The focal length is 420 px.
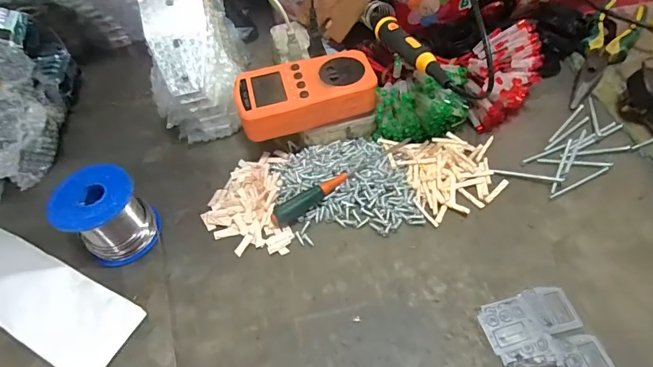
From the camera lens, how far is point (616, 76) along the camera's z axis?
448mm

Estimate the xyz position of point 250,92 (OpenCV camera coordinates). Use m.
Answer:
(-0.069, -0.082, 0.378)

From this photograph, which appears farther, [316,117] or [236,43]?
[236,43]

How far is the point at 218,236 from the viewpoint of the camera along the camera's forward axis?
1.190 ft

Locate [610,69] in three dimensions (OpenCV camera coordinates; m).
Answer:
(0.315, -0.126, 0.463)

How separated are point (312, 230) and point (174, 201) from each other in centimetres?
13.4

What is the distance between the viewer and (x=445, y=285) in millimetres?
325

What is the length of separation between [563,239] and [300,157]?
23.7 centimetres

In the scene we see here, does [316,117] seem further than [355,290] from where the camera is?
Yes

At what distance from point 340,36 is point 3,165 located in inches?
13.43

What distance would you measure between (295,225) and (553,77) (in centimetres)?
32.5

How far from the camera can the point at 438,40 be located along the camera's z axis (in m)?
0.473

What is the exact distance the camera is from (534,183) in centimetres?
37.2

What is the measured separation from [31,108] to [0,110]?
0.028 m

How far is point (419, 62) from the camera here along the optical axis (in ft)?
1.142

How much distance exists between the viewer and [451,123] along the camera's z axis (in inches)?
16.36

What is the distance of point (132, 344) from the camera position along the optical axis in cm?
31.3

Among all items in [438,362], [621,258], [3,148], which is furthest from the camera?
[3,148]

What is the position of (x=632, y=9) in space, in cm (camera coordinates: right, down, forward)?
(37.4, -21.2, 51.0)

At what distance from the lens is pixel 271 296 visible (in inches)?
12.88

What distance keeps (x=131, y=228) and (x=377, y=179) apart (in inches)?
8.54

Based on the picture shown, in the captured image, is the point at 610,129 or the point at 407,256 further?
the point at 610,129

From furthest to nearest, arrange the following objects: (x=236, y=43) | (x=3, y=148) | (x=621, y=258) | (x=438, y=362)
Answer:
(x=236, y=43) > (x=3, y=148) > (x=621, y=258) > (x=438, y=362)
